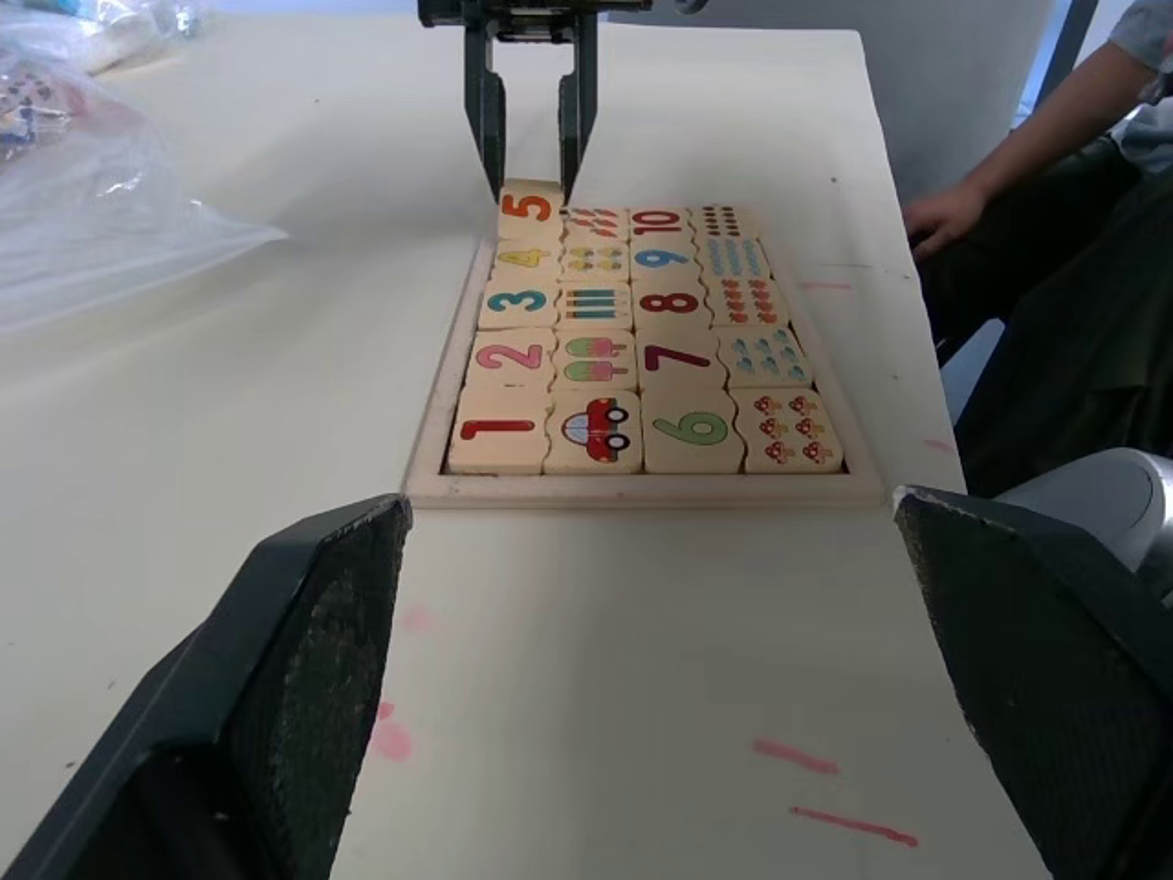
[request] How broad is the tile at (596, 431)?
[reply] 1 in
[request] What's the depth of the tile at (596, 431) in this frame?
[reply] 8 in
